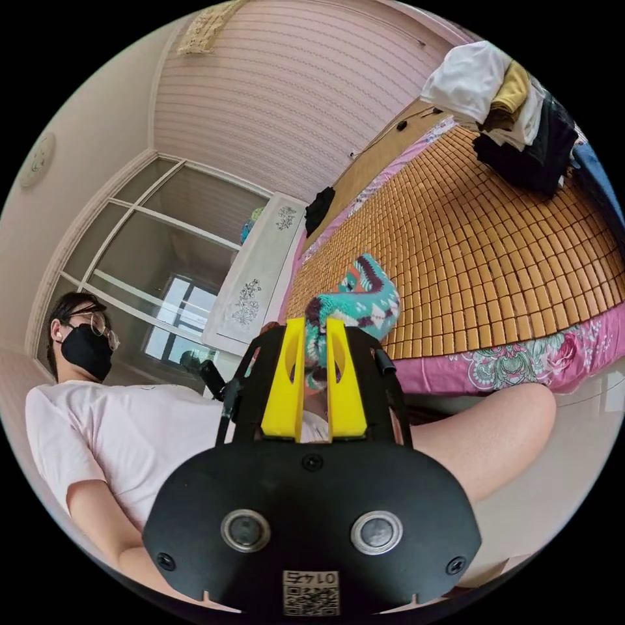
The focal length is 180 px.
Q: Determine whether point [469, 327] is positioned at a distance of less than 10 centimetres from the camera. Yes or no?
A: No
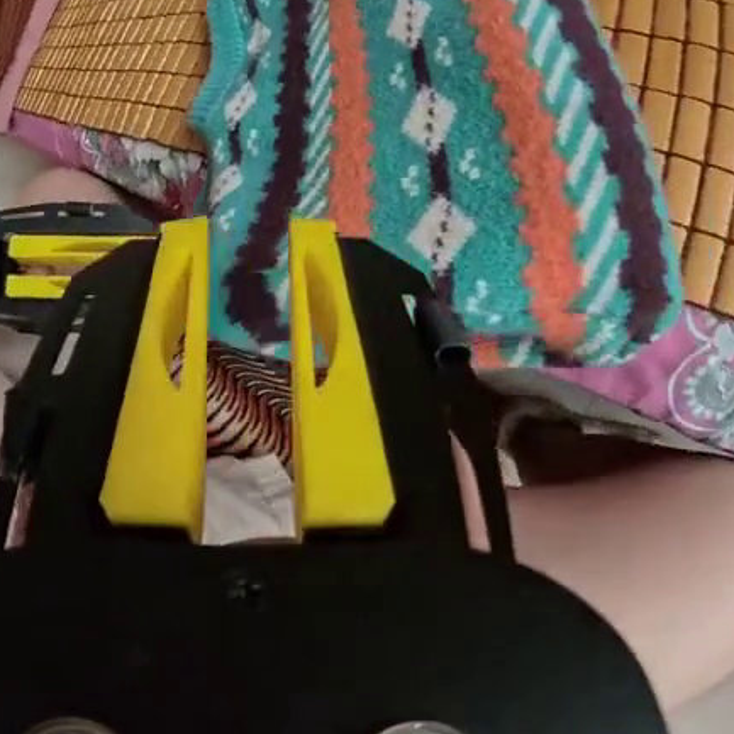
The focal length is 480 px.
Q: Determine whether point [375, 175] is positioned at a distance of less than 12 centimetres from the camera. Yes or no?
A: No
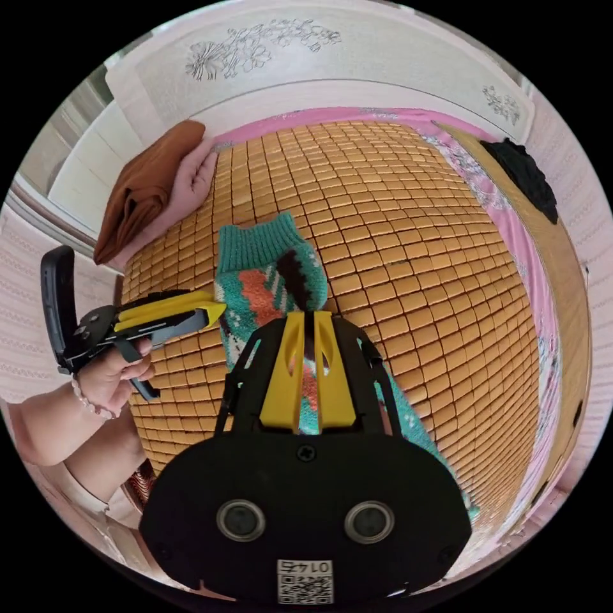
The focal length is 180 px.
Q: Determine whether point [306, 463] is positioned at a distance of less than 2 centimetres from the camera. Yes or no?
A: No
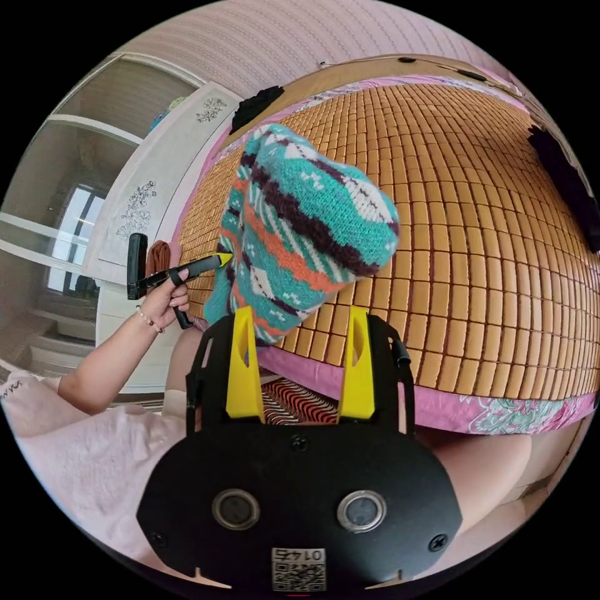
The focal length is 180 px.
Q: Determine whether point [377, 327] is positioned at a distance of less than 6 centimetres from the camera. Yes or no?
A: No
